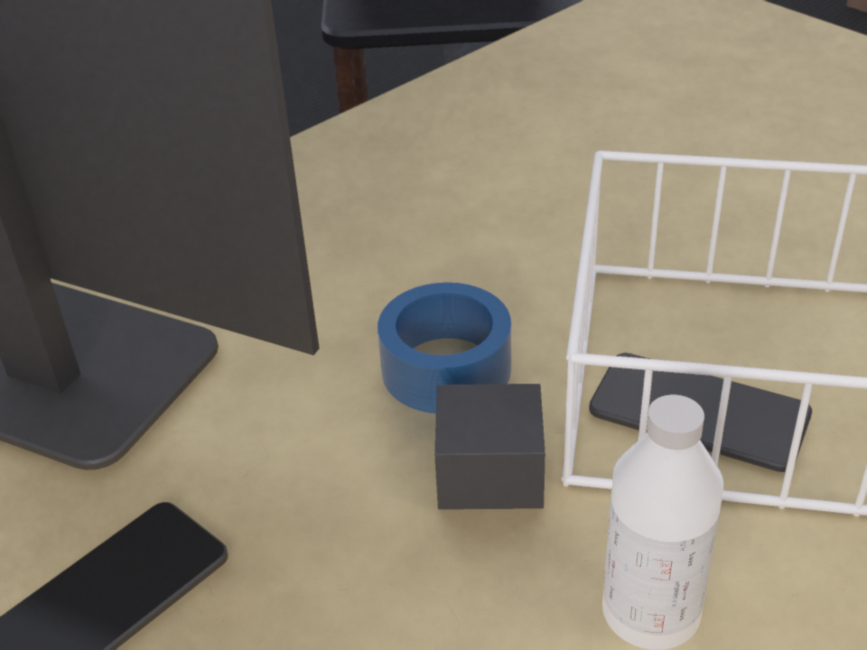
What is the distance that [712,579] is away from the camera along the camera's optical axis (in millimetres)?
761

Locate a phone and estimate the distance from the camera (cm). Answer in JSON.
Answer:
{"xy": [747, 416], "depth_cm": 86.4}

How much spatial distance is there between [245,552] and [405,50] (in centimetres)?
209.8

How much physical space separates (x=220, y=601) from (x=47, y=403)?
0.812 ft

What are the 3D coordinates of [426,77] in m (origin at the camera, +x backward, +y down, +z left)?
(-1.316, -0.282, 0.008)

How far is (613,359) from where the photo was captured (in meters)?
0.75

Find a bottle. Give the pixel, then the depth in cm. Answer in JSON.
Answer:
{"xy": [662, 529], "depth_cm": 65.0}

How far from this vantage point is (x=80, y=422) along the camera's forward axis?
887mm

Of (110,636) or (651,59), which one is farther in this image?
(651,59)

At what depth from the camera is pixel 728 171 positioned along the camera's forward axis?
1.14 meters

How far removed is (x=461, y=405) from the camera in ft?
2.68

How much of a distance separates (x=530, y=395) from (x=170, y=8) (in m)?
0.36

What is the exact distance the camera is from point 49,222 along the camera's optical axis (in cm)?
83.0

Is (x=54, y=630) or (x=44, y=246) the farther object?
(x=44, y=246)

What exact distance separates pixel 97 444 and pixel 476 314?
1.017 ft

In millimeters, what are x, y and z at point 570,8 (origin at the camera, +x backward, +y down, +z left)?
(-1438, -394, -170)

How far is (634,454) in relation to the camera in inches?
25.85

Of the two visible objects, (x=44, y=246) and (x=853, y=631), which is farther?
(x=44, y=246)

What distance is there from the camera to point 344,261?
3.446 ft
